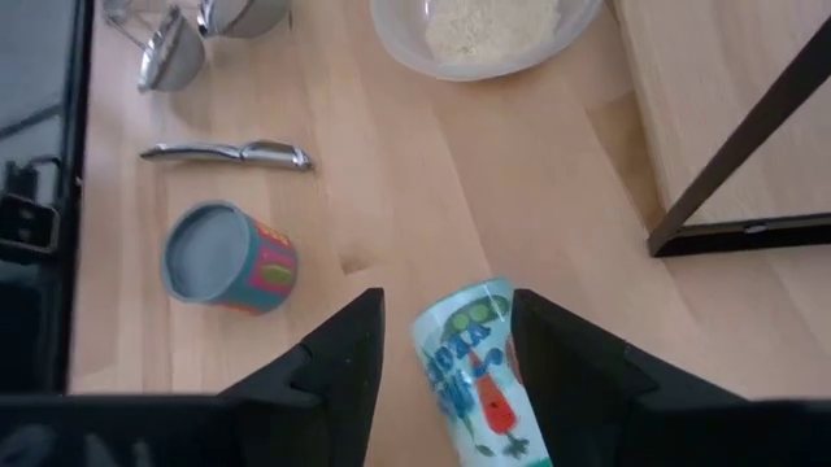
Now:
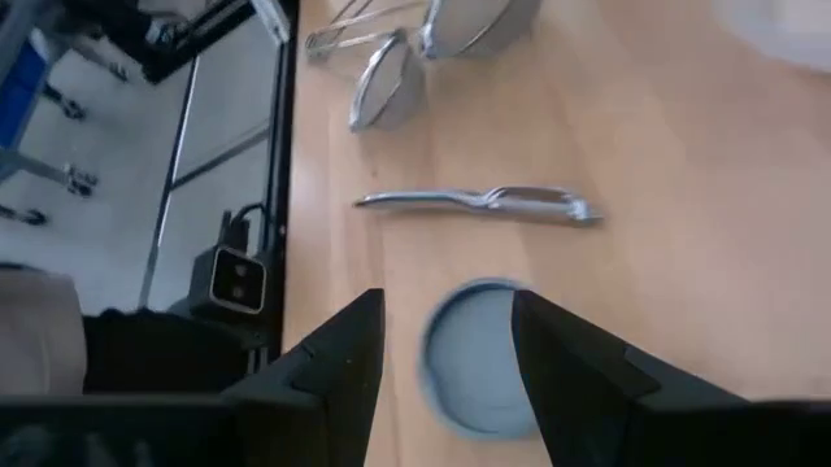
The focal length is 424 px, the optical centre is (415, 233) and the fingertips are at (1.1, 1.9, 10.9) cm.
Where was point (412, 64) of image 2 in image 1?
[189, 36]
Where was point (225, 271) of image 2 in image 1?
[9, 215]
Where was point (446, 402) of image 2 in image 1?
[179, 288]
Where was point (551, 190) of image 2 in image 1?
[285, 144]
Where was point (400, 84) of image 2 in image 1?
[176, 55]
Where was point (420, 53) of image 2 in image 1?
[197, 29]
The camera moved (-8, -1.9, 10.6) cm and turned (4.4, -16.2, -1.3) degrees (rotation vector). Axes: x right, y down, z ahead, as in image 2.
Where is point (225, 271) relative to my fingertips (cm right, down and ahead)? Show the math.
In image 1: (9, 215)
Lens distortion: small, but the point shifts too little to triangulate reliably
Depth ≈ 29.4 cm
Right of the camera = (x - centre x) · depth / focal length = (225 - 415) · 29.4 / 424 = -13.2 cm
Down from the camera = (y - centre y) · depth / focal length = (271 - 233) · 29.4 / 424 = 2.6 cm
Offset = (right, down, depth) - fingertips = (-13.2, 2.6, 29.4) - (1.1, 1.9, 10.9) = (-14.3, 0.7, 18.5) cm
Between the fingers? no
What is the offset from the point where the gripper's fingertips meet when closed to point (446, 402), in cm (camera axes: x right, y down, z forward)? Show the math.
In image 1: (179, 288)
Lens distortion: small
Without the rotation = (179, 288) rotated by (-4.4, 16.2, 1.3) degrees = (315, 311)
Parallax in x = 315 - 446 = -131 px
Pixels from centre = 315 - 415 = -100 px
Depth = (focal length · move right - pixels from centre · move ahead) / parallax = (424 · (-8) - (-100) · 10.6) / (-131) = (-3392 - (-1060)) / (-131) = -2332 / (-131) = 17.8 cm
Right of the camera = (x - centre x) · depth / focal length = (446 - 415) · 17.8 / 424 = 1.3 cm
Down from the camera = (y - centre y) · depth / focal length = (402 - 233) · 17.8 / 424 = 7.1 cm
Offset = (right, down, depth) - fingertips = (1.3, 7.1, 17.8) - (1.1, 1.9, 10.9) = (0.2, 5.2, 6.9) cm
Between the fingers? no
